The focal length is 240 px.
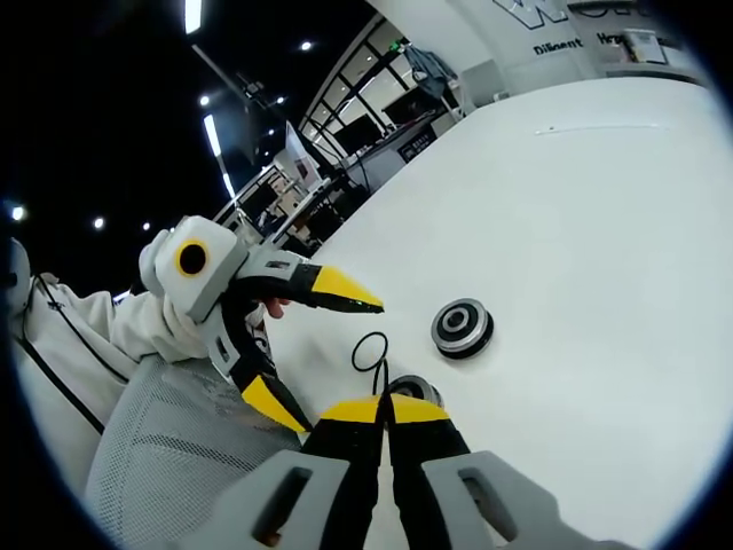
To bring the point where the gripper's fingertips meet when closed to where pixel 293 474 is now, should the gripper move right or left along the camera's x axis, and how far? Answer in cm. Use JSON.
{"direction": "left", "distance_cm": 2.7}

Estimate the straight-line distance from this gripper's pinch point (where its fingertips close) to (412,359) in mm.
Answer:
62

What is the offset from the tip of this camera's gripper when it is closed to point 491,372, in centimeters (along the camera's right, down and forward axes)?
(6.6, -0.5, 0.7)

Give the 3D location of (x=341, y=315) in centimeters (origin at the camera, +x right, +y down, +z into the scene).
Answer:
(-4.6, 4.3, 30.4)

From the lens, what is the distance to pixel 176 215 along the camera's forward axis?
3323 millimetres

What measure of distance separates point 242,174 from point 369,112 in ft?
9.174

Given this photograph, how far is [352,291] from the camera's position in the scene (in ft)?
0.485

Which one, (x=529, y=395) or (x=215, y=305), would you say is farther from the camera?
(x=215, y=305)

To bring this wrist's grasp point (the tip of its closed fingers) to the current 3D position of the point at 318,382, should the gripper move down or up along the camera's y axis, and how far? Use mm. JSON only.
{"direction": "down", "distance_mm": 44}

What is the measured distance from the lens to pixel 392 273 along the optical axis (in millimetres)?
297

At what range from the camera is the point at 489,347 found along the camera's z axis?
0.480 ft

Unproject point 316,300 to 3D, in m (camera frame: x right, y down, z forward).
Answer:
(-0.041, 0.012, 0.157)

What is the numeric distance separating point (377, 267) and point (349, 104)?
4.561m

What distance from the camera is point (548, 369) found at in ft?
0.355

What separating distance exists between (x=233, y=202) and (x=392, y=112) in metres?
3.744

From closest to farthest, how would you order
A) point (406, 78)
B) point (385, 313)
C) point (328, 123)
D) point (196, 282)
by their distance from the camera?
point (196, 282)
point (385, 313)
point (406, 78)
point (328, 123)

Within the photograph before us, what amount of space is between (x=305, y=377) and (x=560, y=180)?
14.71 inches

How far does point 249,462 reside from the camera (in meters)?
0.163

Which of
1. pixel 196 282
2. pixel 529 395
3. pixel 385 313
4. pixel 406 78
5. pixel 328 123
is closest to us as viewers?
pixel 529 395

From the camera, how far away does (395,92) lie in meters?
2.860

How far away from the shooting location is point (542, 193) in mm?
211

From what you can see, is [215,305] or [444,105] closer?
[215,305]

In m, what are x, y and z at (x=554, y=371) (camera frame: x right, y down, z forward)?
(0.099, 0.051, 0.104)

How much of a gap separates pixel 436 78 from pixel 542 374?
97.46 inches

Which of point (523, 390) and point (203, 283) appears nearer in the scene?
point (523, 390)

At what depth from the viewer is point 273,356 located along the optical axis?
1.162ft

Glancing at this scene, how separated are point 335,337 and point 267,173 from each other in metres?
5.328
